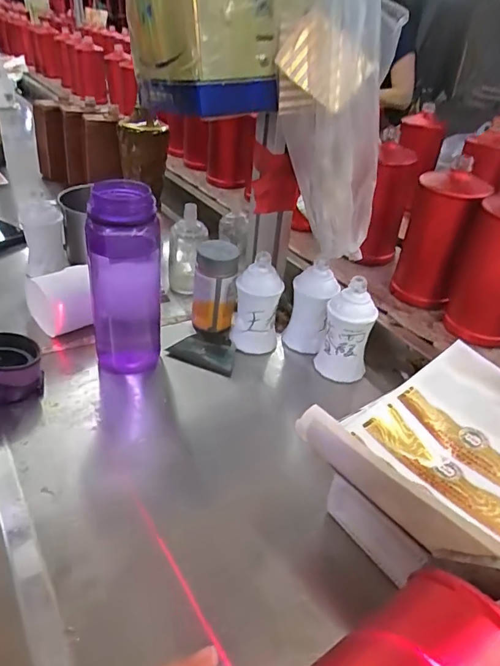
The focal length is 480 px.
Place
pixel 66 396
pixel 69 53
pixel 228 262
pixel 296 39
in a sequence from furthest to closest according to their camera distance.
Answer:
pixel 69 53, pixel 228 262, pixel 66 396, pixel 296 39

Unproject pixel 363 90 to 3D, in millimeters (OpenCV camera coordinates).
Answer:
(104, -223, 439)

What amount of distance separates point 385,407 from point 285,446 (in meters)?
0.264

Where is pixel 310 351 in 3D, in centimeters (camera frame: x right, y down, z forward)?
(7.5, 2.2, 58.7)

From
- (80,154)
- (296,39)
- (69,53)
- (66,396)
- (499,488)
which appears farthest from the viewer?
(69,53)

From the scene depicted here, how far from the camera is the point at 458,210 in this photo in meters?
0.588

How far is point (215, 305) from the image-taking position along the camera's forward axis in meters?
0.579

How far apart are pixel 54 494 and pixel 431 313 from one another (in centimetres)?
50.6

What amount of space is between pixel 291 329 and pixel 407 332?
0.466 ft

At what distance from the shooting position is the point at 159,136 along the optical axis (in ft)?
2.850

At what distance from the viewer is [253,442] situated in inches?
25.68

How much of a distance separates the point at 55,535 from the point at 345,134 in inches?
16.77

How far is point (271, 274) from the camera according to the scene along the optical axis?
1.796ft

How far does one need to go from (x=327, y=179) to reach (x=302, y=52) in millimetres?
113

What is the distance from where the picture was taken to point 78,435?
0.449 metres

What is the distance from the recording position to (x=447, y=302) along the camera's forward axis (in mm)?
645

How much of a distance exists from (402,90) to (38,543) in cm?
203.3

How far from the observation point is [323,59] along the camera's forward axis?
43.6 cm

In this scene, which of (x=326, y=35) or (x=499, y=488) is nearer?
(x=499, y=488)

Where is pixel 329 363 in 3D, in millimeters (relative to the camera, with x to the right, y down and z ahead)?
(93, 35, 560)

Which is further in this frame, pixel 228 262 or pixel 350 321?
pixel 228 262

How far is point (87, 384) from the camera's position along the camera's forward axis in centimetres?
50.7

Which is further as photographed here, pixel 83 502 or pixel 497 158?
pixel 497 158
